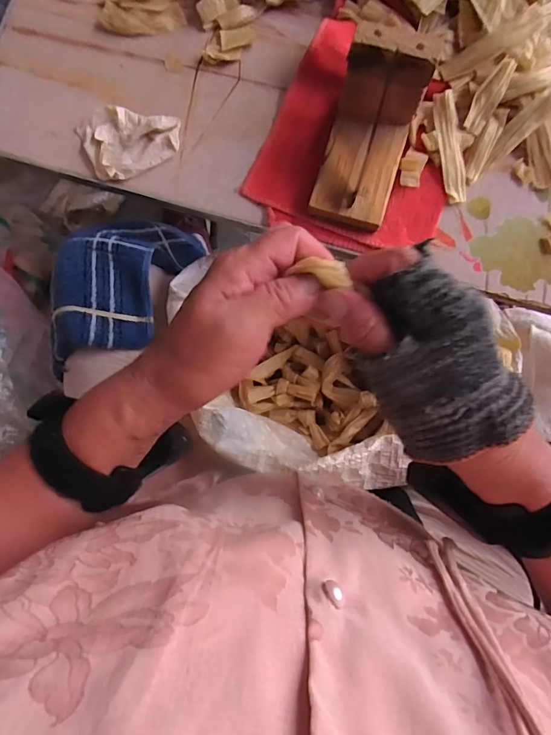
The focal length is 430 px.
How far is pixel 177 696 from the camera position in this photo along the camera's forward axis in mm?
133

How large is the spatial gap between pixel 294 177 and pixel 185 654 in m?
0.334

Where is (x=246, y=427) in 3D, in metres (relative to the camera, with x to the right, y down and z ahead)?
(-0.027, 0.057, 0.412)

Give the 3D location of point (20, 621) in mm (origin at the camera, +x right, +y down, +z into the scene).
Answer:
(-91, 91, 153)

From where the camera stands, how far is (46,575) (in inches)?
6.80

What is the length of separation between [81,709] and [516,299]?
372 millimetres

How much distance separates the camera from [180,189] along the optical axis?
36.6cm

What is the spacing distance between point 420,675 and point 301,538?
0.242 ft

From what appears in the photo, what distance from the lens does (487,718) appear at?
15.3cm

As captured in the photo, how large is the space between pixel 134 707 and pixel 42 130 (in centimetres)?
43.5

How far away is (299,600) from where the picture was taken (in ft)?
0.580

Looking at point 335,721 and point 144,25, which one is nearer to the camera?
point 335,721

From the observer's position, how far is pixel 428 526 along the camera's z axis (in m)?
0.412

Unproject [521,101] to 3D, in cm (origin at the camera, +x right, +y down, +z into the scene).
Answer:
(20.0, -21.6, 34.9)

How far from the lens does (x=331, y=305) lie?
218 mm

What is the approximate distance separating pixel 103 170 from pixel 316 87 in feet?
0.629

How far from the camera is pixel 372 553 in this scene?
22.0 cm

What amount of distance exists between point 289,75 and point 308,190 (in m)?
0.114

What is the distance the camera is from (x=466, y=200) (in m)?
0.358

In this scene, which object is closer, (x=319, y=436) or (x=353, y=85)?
(x=353, y=85)

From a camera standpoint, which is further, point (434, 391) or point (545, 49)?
point (545, 49)

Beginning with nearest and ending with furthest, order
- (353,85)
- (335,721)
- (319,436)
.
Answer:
(335,721)
(353,85)
(319,436)

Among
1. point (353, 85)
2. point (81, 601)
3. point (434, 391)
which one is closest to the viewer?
point (81, 601)
